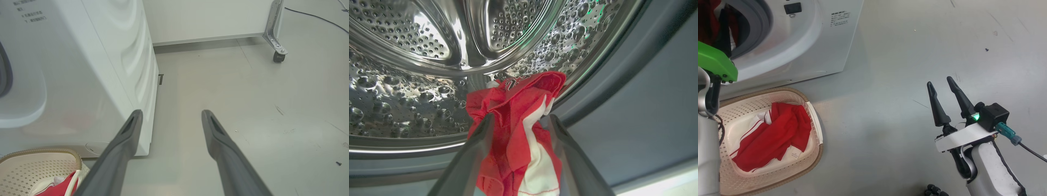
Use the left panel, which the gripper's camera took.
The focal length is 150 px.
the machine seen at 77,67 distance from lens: 21.6 centimeters.
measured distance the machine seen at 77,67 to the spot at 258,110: 59.7 centimeters.
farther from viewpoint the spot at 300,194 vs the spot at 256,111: The spot at 256,111.
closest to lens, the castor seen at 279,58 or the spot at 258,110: The spot at 258,110.
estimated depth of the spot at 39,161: 38.4 centimeters.
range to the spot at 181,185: 41.7 centimeters.
